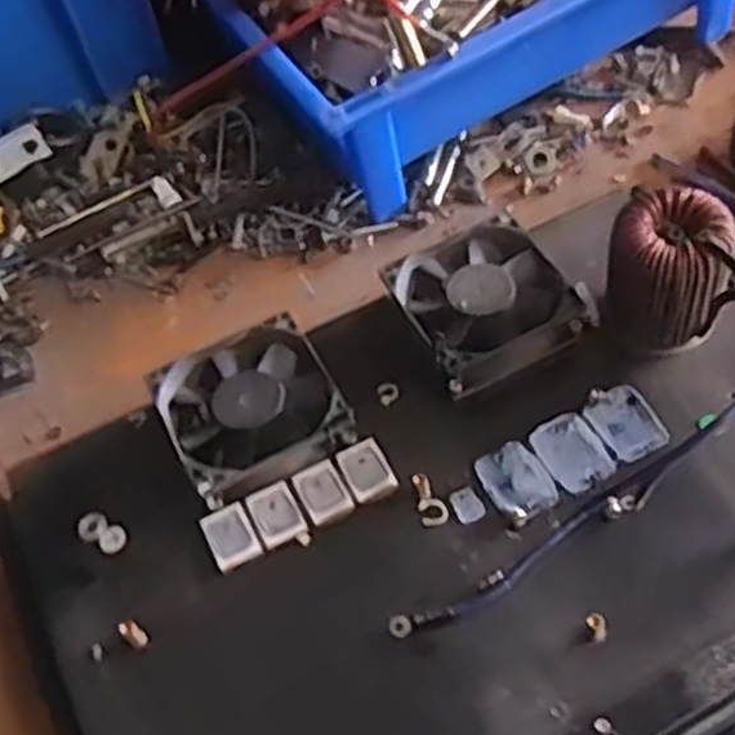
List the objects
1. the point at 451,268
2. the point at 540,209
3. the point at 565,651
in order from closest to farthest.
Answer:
the point at 565,651 → the point at 451,268 → the point at 540,209

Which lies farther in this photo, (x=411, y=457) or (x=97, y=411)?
(x=97, y=411)

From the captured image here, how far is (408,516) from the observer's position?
1.410 feet

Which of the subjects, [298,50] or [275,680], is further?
[298,50]

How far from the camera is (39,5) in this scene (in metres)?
0.604

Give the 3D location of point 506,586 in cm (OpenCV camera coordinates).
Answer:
(6.2, 9.8, 39.9)

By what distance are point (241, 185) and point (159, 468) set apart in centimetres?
21.1

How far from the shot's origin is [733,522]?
0.403 metres

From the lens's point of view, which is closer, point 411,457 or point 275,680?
point 275,680

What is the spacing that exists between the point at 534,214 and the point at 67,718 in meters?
0.380

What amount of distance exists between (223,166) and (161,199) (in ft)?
0.142

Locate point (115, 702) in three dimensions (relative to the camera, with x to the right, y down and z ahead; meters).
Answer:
(-0.109, 0.146, 0.399)

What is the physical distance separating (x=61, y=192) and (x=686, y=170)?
1.262ft

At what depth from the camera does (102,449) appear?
0.478 meters

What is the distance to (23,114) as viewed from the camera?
24.73 inches

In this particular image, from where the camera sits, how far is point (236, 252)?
1.915ft

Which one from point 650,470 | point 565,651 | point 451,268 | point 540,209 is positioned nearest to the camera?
point 565,651

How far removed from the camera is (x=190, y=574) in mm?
432

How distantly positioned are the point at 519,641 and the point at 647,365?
16.3 centimetres

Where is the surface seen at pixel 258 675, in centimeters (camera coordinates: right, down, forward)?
(-4.7, 13.5, 39.7)

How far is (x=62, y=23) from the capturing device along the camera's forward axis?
24.31 inches

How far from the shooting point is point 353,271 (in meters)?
0.560

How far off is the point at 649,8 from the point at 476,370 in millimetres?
290
